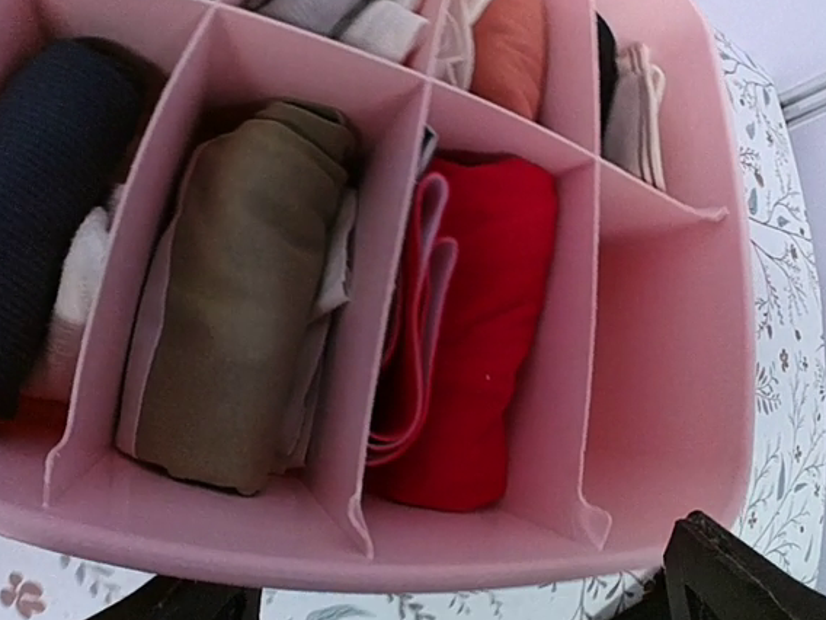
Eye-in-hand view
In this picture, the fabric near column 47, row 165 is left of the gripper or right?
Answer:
left
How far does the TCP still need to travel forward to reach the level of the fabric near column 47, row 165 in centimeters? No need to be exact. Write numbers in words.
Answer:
three centimetres
